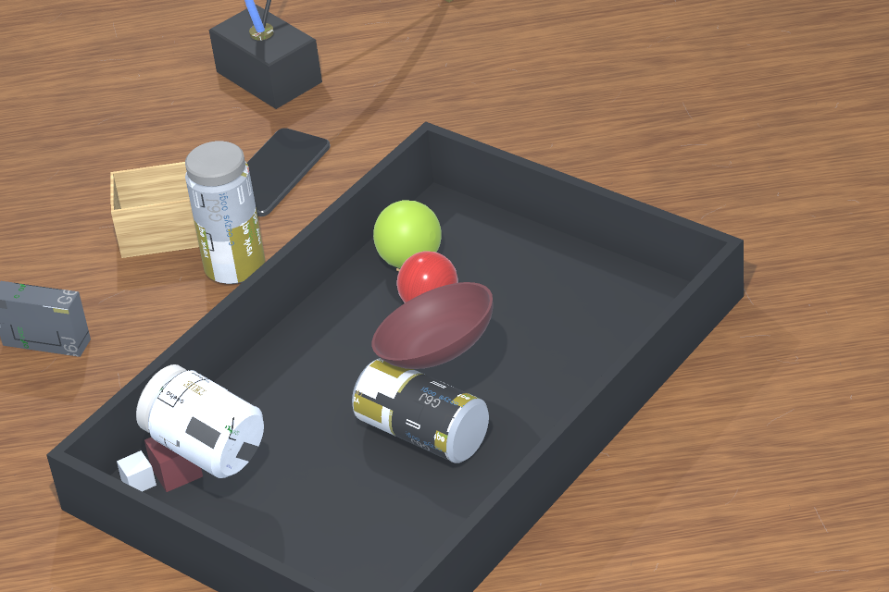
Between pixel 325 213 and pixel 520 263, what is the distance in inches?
8.35

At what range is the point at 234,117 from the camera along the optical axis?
274.8cm

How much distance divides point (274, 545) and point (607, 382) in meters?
0.35

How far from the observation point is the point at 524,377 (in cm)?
236.7

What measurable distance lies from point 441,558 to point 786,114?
0.81 m

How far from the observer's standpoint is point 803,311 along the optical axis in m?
2.41

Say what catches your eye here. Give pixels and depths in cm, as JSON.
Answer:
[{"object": "can", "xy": [420, 410], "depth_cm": 225.9}, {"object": "box", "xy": [43, 319], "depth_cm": 243.2}]

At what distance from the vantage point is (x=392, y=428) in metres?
2.29

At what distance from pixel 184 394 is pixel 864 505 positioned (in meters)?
0.64

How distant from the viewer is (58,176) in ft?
8.84

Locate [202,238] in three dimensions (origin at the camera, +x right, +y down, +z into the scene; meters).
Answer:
(-0.253, -0.061, 2.486)

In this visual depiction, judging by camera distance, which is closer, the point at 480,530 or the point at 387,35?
the point at 480,530

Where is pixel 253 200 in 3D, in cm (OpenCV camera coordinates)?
(-19.9, -10.0, 247.7)

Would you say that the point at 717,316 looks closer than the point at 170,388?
No

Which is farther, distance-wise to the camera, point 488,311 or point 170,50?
point 170,50

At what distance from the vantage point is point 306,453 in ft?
7.59

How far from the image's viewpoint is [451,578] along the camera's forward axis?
2118 mm

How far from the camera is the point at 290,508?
7.409 ft
